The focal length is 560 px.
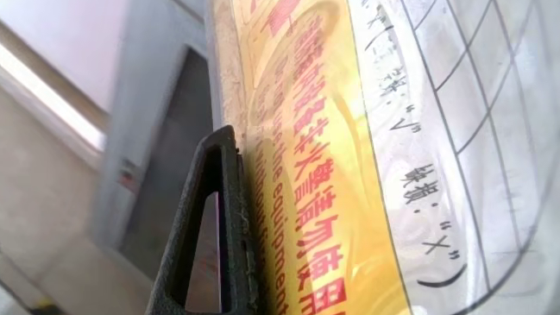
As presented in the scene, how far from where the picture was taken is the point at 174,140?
24.05 inches

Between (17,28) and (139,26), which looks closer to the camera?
(139,26)

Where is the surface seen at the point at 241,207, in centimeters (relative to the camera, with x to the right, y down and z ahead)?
(-0.7, 0.9, 10.0)

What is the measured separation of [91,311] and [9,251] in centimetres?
22.9

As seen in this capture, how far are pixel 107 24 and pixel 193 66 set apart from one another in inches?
18.59

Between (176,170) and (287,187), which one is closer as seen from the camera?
(287,187)

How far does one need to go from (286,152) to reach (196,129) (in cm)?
48.4

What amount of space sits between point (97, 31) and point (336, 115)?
3.026 feet

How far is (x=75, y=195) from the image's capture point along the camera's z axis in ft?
4.203

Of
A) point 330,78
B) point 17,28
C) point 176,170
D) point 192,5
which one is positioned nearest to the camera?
point 330,78

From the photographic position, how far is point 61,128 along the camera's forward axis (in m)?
1.214

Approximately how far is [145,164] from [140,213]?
0.468ft

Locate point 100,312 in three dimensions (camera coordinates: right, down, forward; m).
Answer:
(-0.397, 0.343, 1.189)

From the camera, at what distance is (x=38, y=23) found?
3.312ft

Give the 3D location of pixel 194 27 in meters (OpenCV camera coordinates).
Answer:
(-0.073, -0.110, 0.467)

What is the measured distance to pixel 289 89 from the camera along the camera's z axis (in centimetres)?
10.5

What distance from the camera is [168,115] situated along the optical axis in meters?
0.582

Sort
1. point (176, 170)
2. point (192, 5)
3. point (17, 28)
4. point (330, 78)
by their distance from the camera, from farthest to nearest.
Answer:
point (17, 28) > point (176, 170) > point (192, 5) > point (330, 78)

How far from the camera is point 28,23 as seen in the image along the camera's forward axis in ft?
3.376

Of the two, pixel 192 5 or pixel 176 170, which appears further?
pixel 176 170

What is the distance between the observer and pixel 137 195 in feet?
2.518

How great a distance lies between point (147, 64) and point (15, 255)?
2.753ft

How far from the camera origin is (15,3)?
3.304ft
